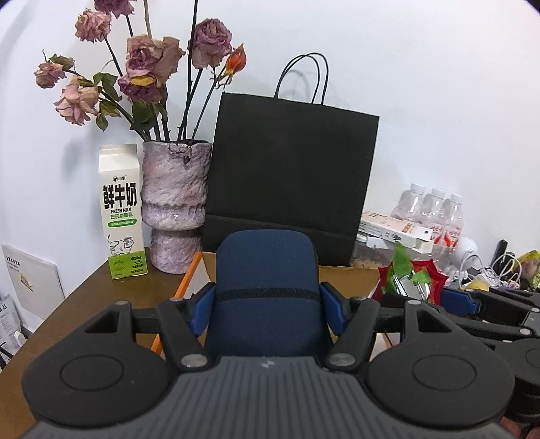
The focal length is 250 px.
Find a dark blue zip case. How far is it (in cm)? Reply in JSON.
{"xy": [267, 287], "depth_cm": 13.4}
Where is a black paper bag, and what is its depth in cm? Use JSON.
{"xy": [290, 176], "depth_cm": 38.2}
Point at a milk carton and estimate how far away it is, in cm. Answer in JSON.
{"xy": [122, 213], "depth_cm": 36.5}
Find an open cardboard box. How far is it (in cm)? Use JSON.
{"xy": [351, 270], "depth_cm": 41.2}
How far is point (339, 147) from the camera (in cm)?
36.0
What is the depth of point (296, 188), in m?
0.387
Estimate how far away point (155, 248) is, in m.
0.434
